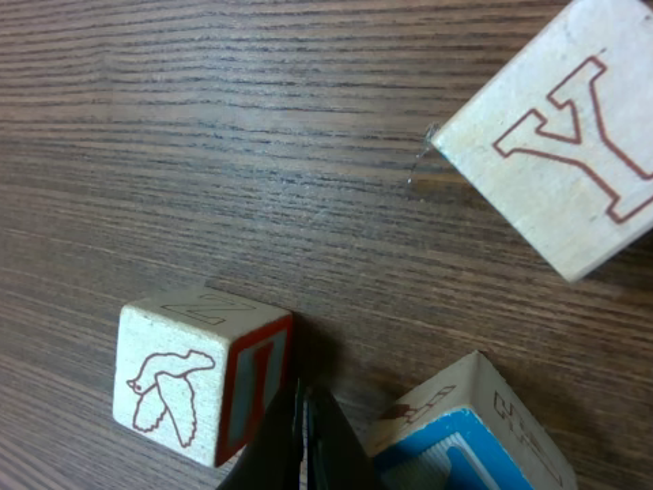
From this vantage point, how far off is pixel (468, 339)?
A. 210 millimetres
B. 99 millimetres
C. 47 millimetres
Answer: B. 99 millimetres
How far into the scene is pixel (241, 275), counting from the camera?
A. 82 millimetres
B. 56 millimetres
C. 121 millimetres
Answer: C. 121 millimetres
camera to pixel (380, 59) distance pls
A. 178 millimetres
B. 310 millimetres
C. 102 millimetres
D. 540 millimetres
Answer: C. 102 millimetres
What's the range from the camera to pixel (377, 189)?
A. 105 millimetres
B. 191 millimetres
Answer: A. 105 millimetres
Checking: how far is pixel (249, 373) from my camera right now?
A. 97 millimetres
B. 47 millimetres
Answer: A. 97 millimetres
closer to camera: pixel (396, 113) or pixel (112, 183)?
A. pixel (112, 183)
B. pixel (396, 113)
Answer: B. pixel (396, 113)
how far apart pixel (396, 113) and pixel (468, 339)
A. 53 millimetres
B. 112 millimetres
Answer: A. 53 millimetres
